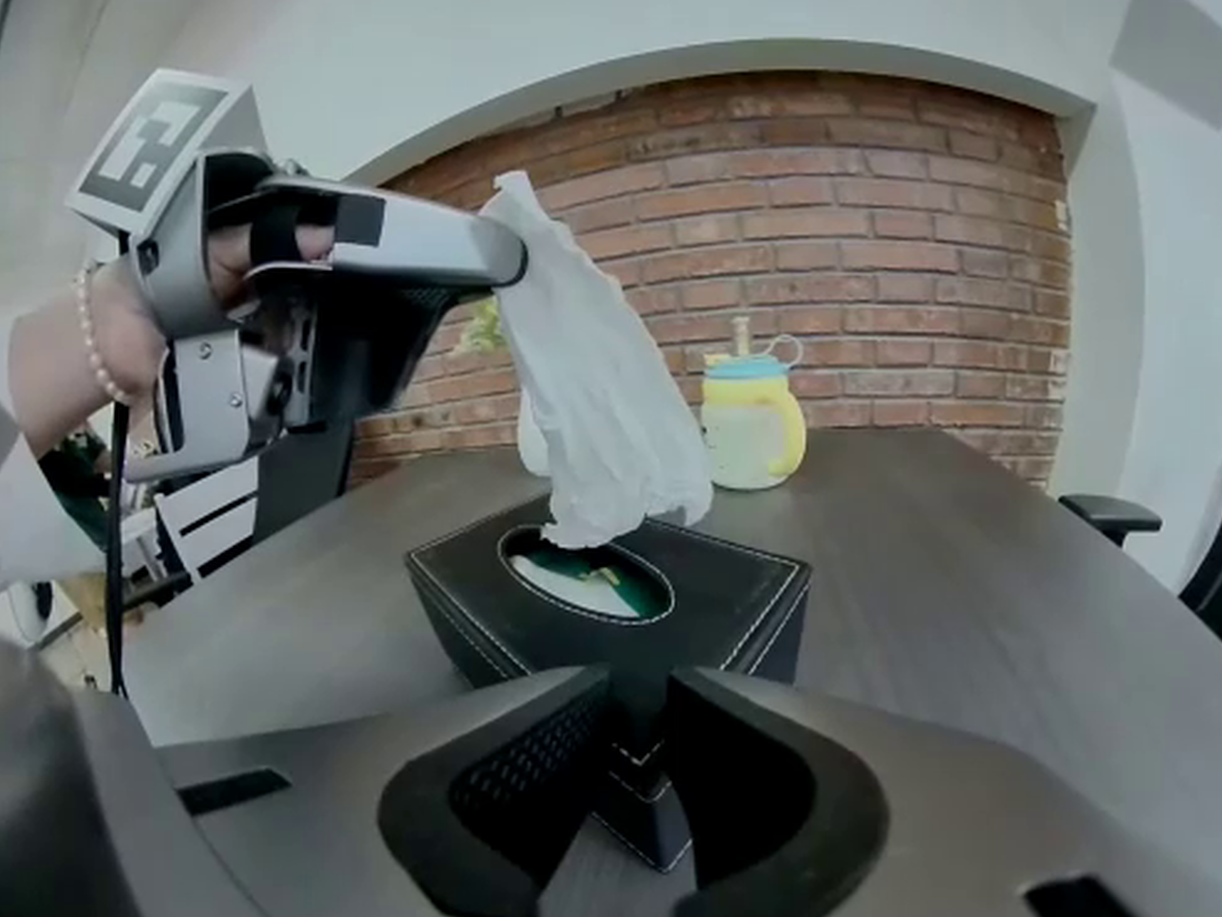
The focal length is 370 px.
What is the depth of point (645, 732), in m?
0.106
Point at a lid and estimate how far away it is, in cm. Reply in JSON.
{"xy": [744, 368], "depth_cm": 42.4}
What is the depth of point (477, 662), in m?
0.163
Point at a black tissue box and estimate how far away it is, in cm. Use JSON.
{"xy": [732, 586], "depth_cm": 16.0}
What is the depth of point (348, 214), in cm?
9.1
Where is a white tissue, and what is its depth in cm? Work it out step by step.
Pixel: (593, 397)
Endpoints: (515, 366), (652, 340)
Size in pixels = sqrt((652 - 515)^2 + (366 - 340)^2) = 139 px
True size ≈ 5.9 cm
Distance = focal length * true size / size in pixels = 370 * 5.9 / 139 = 15.7 cm
